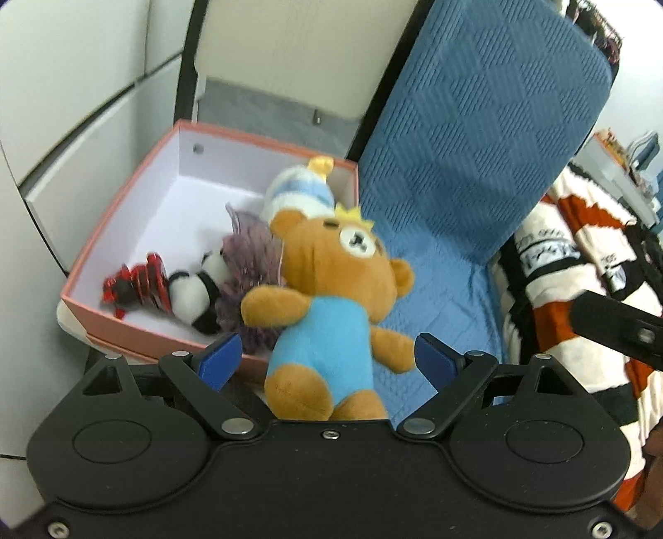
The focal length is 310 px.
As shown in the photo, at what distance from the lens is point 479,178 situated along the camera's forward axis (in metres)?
0.502

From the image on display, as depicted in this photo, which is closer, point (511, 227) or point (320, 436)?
point (320, 436)

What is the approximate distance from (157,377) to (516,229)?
71.6 cm

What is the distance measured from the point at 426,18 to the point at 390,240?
0.409 m

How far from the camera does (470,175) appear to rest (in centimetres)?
49.9

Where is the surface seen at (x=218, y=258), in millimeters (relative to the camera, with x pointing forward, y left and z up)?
(372, 142, 24)

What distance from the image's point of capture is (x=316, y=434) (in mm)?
62

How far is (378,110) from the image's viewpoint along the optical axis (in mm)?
437

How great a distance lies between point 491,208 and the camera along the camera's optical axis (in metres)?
0.548

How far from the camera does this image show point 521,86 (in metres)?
0.358

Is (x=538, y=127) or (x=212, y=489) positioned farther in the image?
(x=538, y=127)

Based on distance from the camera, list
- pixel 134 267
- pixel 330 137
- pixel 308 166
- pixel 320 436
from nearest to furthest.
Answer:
pixel 320 436 → pixel 134 267 → pixel 308 166 → pixel 330 137

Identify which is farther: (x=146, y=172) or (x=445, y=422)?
(x=146, y=172)

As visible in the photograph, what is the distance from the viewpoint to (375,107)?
43.4 centimetres

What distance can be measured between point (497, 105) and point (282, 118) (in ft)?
4.384

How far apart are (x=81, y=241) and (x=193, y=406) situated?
0.612 meters

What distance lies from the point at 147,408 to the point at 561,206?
83.8 cm

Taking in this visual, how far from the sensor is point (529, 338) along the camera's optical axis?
1.663 feet

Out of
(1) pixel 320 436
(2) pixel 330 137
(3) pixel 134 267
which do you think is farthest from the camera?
(2) pixel 330 137

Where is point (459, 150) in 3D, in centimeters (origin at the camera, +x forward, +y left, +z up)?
(46.3, -21.6, 21.4)

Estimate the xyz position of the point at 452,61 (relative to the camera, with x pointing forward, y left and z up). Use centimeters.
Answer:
(34.7, -17.6, 31.5)

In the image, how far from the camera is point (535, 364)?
0.080 meters

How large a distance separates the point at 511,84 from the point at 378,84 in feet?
0.717
